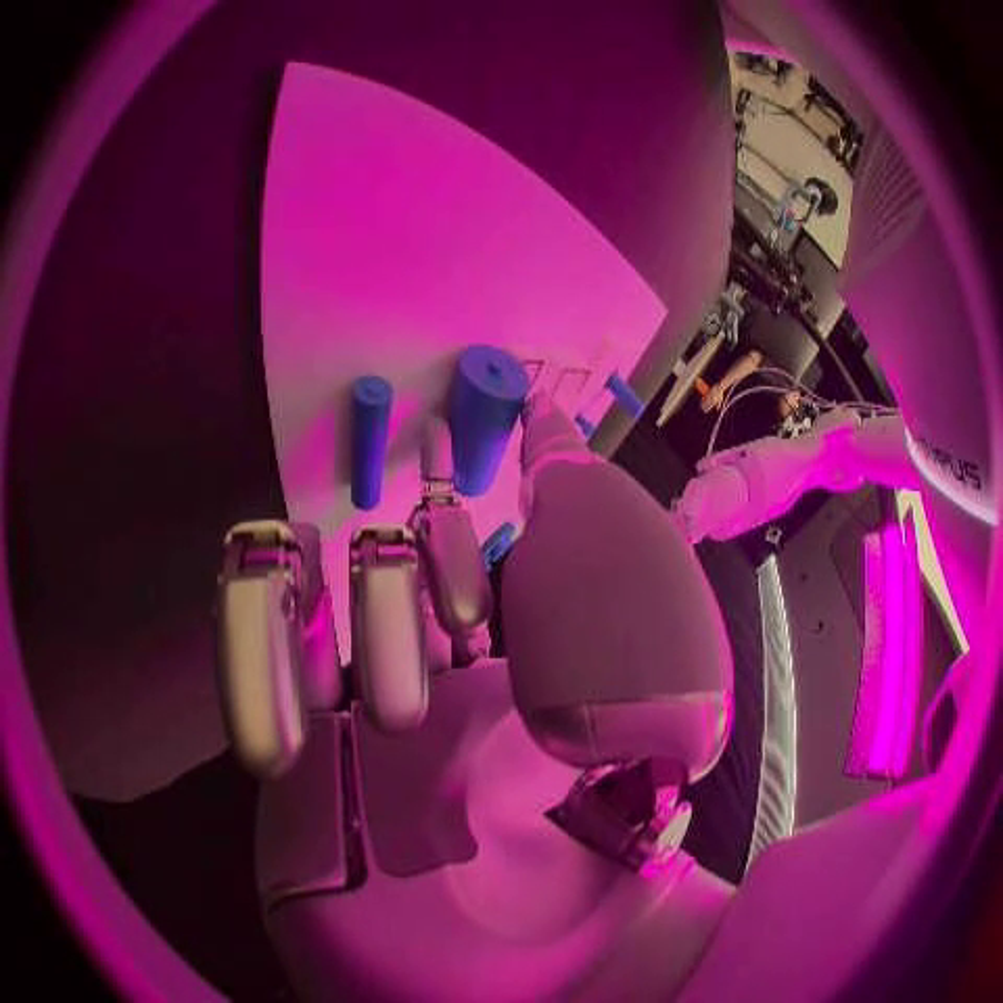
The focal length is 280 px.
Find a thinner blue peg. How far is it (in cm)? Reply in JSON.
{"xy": [370, 435], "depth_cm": 9.4}
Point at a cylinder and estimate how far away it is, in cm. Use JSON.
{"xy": [485, 414], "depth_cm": 12.0}
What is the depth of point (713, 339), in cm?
116.2
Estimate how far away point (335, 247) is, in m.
0.059
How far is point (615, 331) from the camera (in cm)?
21.8
